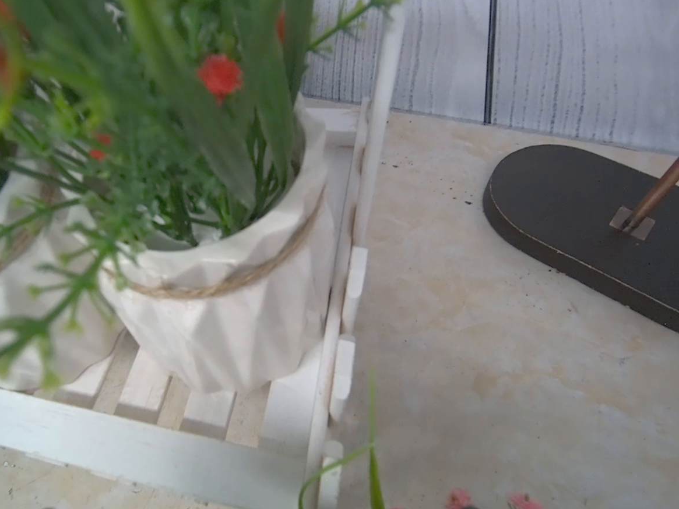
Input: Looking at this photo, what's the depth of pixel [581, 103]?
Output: ~17.2 inches
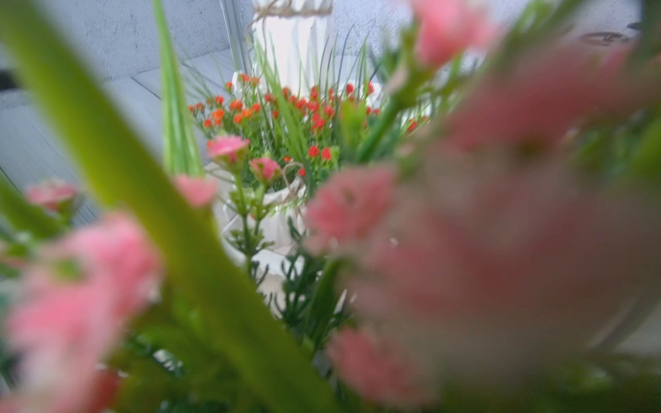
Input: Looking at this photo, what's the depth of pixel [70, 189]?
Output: ~3.2 inches
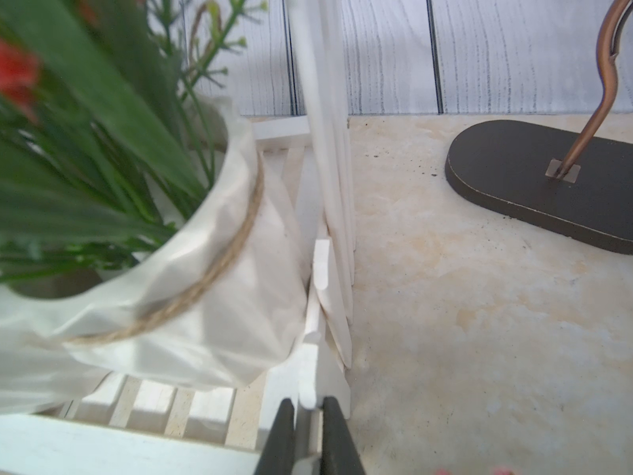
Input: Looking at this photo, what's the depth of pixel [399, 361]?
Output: ~8.7 inches
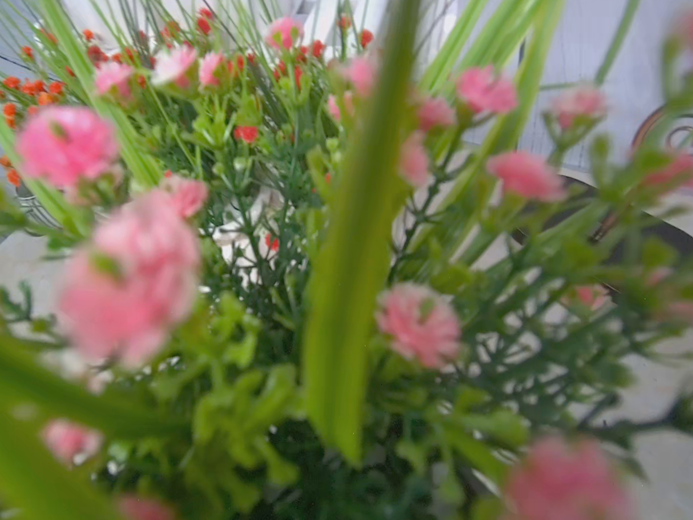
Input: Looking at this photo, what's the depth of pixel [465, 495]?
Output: ~2.7 inches
